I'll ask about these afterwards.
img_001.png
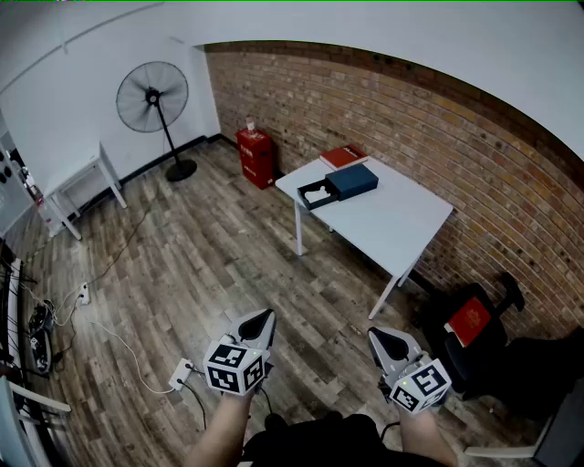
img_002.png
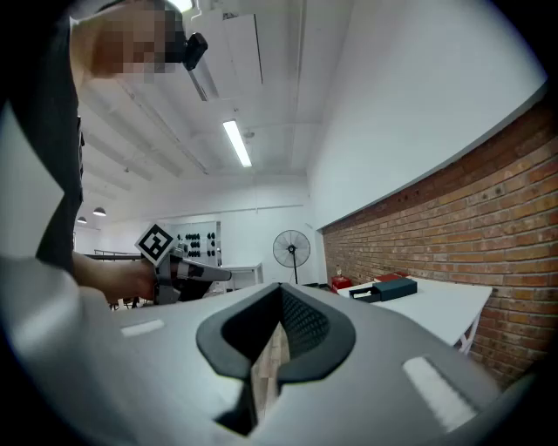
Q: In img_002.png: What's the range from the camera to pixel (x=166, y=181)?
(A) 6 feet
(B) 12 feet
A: (B)
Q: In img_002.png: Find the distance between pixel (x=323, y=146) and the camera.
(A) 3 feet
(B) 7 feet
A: (B)
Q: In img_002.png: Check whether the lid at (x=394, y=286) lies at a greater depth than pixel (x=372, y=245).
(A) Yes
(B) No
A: (B)
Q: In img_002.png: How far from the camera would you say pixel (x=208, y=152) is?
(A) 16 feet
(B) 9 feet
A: (B)
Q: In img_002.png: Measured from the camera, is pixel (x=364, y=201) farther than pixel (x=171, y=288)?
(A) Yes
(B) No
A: (A)
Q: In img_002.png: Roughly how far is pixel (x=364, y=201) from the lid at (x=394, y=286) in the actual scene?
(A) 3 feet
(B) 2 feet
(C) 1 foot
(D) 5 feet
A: (A)
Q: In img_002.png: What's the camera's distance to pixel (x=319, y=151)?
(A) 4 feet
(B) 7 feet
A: (B)
